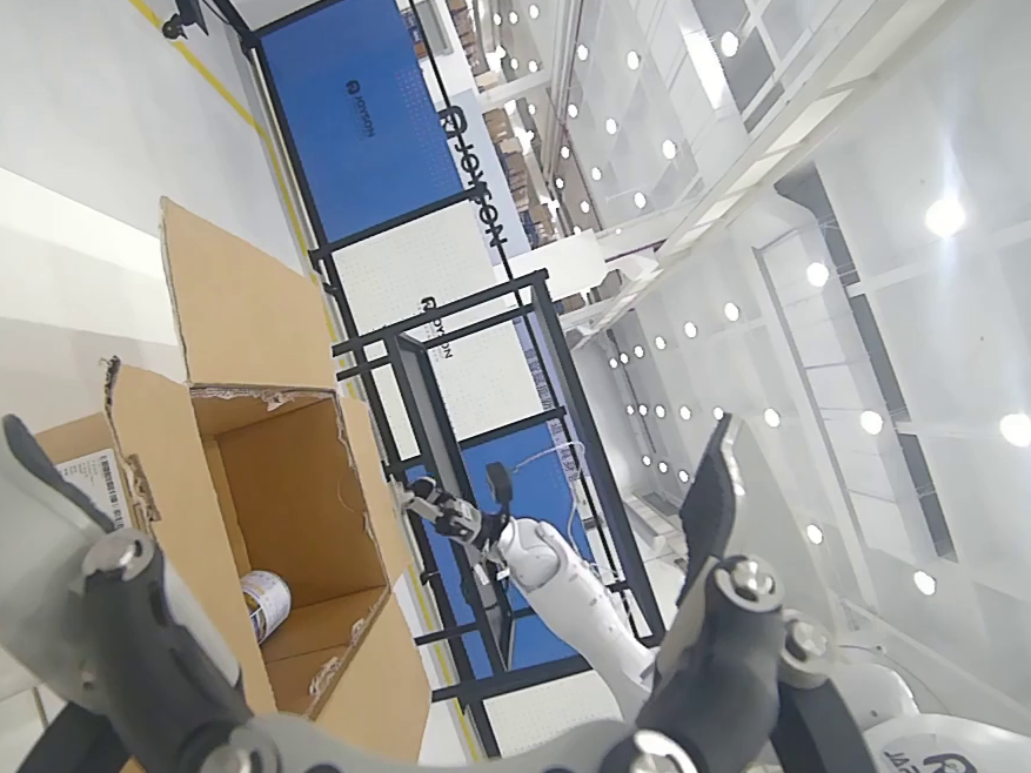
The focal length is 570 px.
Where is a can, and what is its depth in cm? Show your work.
Pixel: (267, 602)
Edge pixels: (260, 570), (276, 629)
Span in the image = sqrt((276 - 260)^2 + (629 - 570)^2) = 61 px
Actual span: about 5.8 cm
Distance = focal length * actual span / span in the image = 570 * 5.8 / 61 = 54.2 cm
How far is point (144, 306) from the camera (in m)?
0.599
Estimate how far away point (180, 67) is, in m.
2.506
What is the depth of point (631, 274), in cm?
572.2
